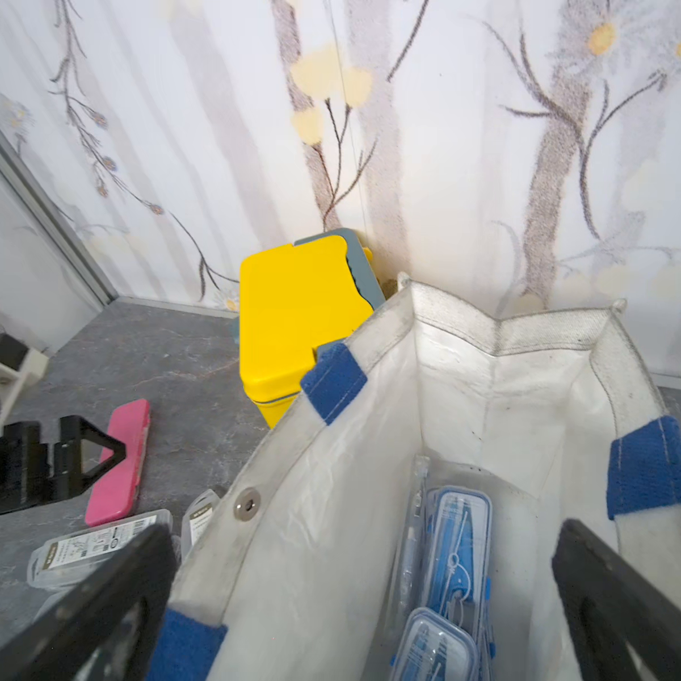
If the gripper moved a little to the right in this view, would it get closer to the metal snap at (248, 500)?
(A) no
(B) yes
(A)
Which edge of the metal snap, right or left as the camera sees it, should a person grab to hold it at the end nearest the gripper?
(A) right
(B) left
(A)
